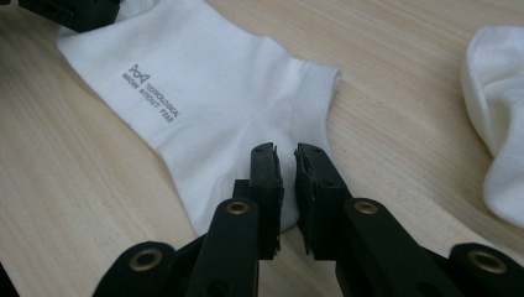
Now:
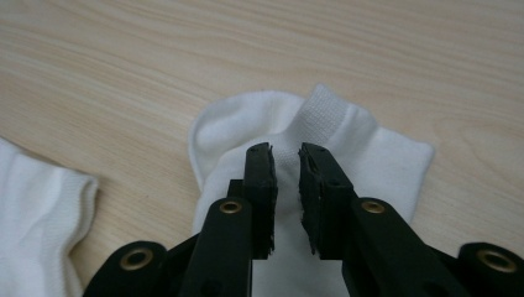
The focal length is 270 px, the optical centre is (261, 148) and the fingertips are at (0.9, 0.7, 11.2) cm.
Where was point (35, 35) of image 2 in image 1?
out of view
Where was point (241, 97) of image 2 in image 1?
[507, 28]
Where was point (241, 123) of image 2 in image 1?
[512, 53]
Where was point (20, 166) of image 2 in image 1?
[265, 47]
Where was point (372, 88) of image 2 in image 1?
out of view
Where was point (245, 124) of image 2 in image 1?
[516, 55]
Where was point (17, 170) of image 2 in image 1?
[264, 50]
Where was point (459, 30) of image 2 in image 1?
out of view
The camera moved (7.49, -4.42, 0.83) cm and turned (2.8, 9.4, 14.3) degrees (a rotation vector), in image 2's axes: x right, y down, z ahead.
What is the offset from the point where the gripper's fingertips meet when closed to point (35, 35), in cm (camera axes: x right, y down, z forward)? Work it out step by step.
Match in image 1: out of view, so can't triangulate
Depth ≈ 18.3 cm
Right of the camera ≈ -15.5 cm
Down from the camera ≈ -7.7 cm
Offset = (right, down, depth) - fingertips = (-15.5, -7.7, 18.3) - (0.9, 0.7, 11.2) = (-16.4, -8.4, 7.1) cm
Between the fingers? no
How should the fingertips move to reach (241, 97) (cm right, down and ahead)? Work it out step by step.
Match in image 1: (507, 28)
Lens distortion: small
With the camera's turn undone = (507, 28) rotated by (-2.8, -9.4, -14.3) degrees = (403, 11)
Shift in x = 403 - 241 = 162 px
Pixels from centre = 403 - 261 = 142 px
Depth = (focal length * move right - pixels from centre * move ahead) / shift = (270 * 7.49 - 142 * 0.83) / 162 = (2022.3 - 117.86) / 162 = 1904.44 / 162 = 11.8 cm
Right of the camera = (x - centre x) * depth / focal length = (241 - 261) * 11.8 / 270 = -0.9 cm
Down from the camera = (y - centre y) * depth / focal length = (97 - 148) * 11.8 / 270 = -2.2 cm
Offset = (right, down, depth) - fingertips = (-0.9, -2.2, 11.8) - (0.9, 0.7, 11.2) = (-1.8, -2.9, 0.6) cm
Between the fingers? no
